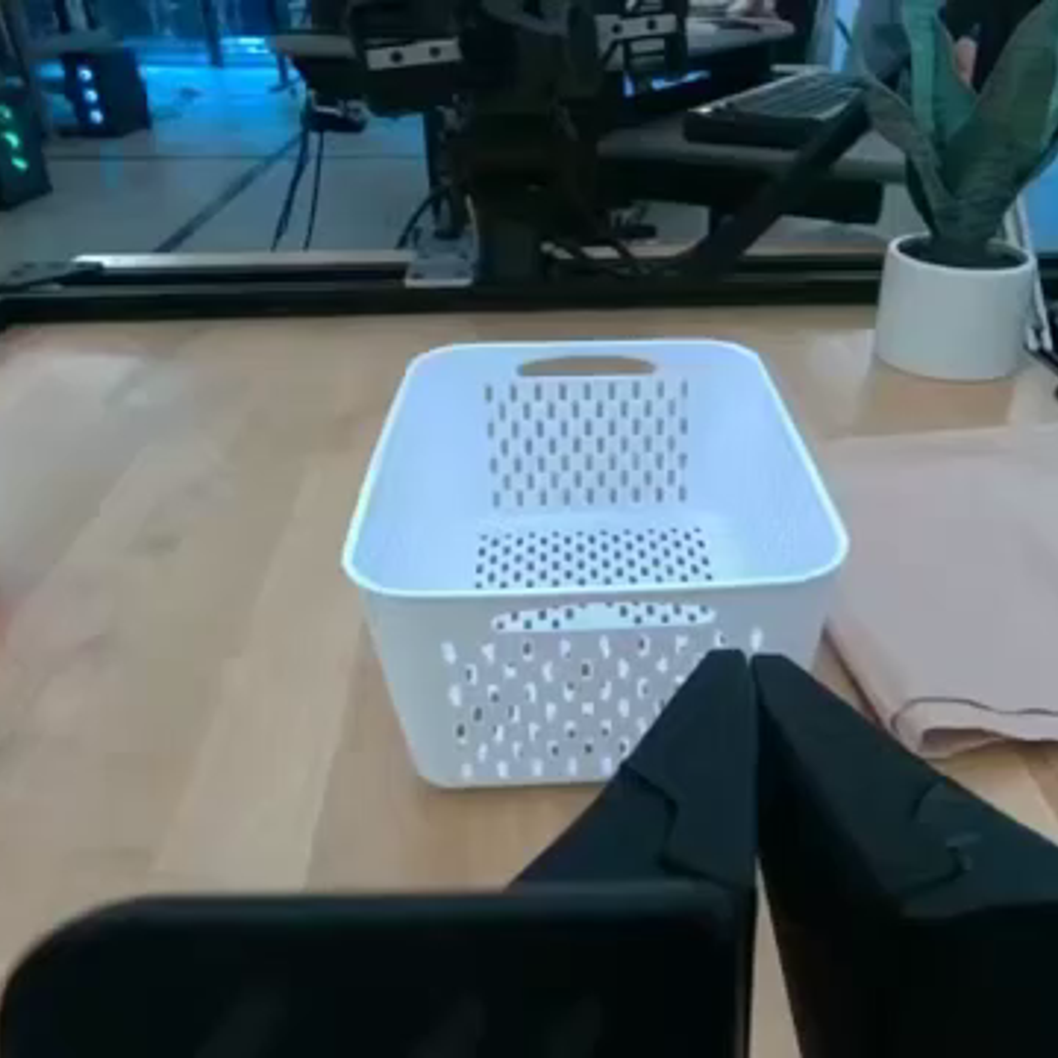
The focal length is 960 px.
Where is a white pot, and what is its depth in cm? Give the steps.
Pixel: (953, 310)
Edge pixels: (881, 300), (1027, 316)
Size in the image = √((1027 − 881)² + (316 − 300)²) = 147 px
Real size ≈ 9.1 cm
Depth = focal length × real size / size in the image = 960 × 9.1 / 147 = 59.4 cm
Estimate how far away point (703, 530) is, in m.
0.433
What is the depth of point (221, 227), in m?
3.070
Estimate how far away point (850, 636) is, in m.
0.363
